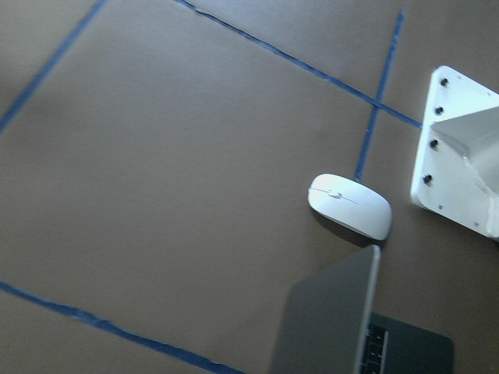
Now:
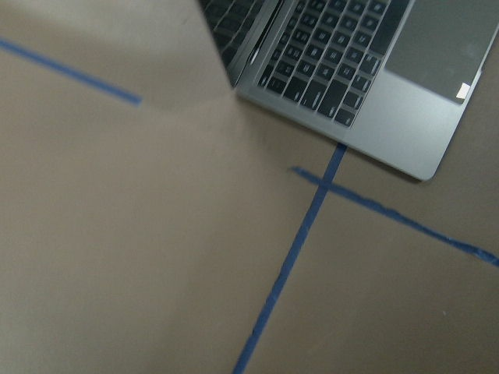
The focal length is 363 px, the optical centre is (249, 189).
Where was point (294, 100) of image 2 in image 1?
out of view
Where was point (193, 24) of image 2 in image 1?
out of view
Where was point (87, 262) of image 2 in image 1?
out of view
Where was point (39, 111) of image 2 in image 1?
out of view
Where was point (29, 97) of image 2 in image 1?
out of view
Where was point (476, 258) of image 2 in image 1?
[77, 318]
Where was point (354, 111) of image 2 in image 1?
out of view
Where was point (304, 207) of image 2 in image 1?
out of view
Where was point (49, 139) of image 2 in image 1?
out of view
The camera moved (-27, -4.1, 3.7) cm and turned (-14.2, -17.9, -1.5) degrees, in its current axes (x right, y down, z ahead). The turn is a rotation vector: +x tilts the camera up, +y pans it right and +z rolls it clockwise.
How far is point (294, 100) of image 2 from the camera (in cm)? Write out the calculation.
Same point in image 1: out of view, so can't triangulate
Estimated depth ≈ 36.9 cm
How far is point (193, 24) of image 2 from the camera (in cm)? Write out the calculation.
Same point in image 1: out of view, so can't triangulate
Estimated depth ≈ 38.1 cm
